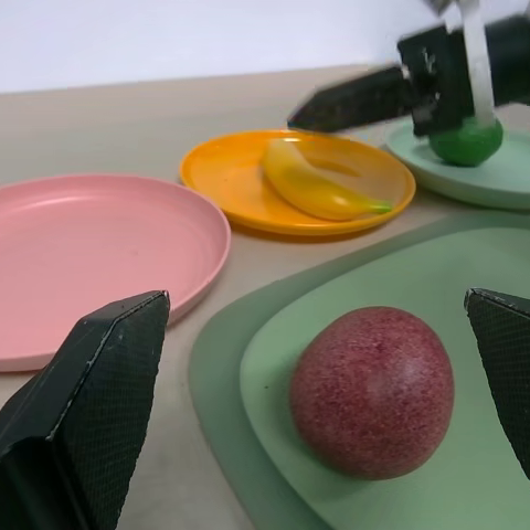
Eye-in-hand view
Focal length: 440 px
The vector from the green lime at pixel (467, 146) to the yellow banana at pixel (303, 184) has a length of 17.7 centimeters.
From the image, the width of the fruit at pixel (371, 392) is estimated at 6.2 centimeters.
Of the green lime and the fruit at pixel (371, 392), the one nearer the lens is the fruit.
